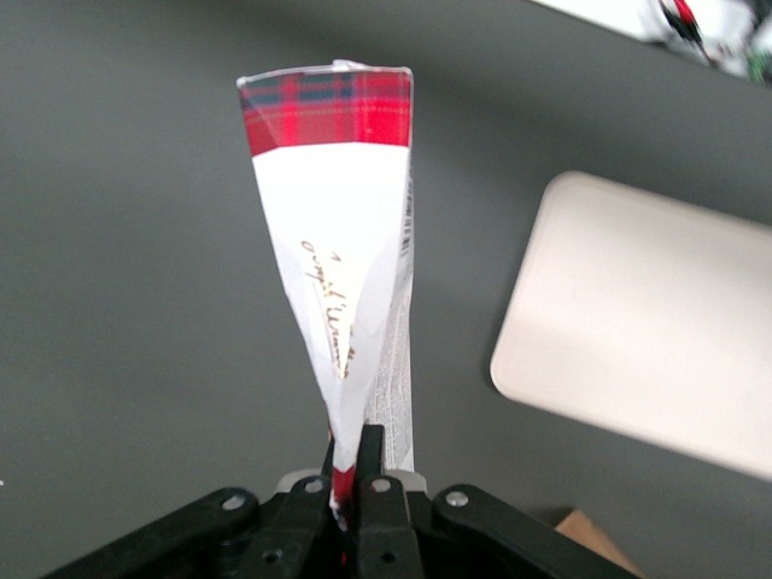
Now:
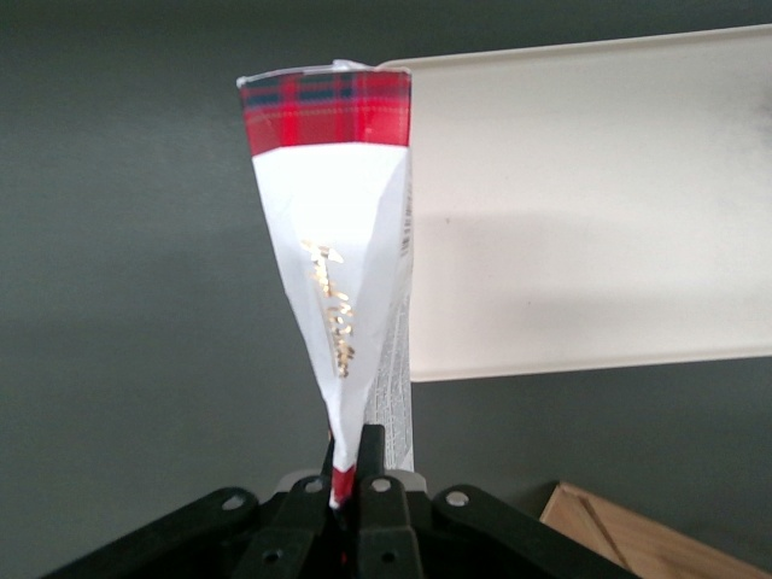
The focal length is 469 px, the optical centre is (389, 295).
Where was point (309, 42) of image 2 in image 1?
[529, 141]
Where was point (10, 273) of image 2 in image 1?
[249, 209]
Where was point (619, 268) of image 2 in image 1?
[676, 373]
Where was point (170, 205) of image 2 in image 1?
hidden
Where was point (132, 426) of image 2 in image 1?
[284, 351]
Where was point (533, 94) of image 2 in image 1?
[664, 234]
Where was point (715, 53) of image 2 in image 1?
out of view
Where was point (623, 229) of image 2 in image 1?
[689, 348]
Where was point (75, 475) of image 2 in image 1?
[225, 371]
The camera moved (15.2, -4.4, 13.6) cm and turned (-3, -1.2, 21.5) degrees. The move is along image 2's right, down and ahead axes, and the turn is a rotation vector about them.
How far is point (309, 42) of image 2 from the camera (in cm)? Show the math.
In image 1: (529, 141)
Lens distortion: small
Corrected for the turn = (529, 141) rotated by (3, 1.2, -21.5) degrees = (470, 69)
Shift in x = 470 − 309 = 161 px
Pixels from centre = 470 − 389 = 81 px
Depth = (focal length × move right − pixels from centre × move ahead) ÷ shift = (469 × 15.2 − 81 × 13.6) ÷ 161 = (7128.8 − 1101.6) ÷ 161 = 6027.2 ÷ 161 = 37.4 cm
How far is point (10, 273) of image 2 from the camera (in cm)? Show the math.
In image 1: (249, 209)
Lens distortion: small
Corrected for the turn = (249, 209) rotated by (3, 1.2, -21.5) degrees = (232, 240)
Shift in x = 232 − 10 = 222 px
Pixels from centre = 232 − 389 = -157 px
Depth = (focal length × move right − pixels from centre × move ahead) ÷ shift = (469 × 15.2 − (-157) × 13.6) ÷ 222 = (7128.8 − (-2135.2)) ÷ 222 = 9264 ÷ 222 = 41.7 cm
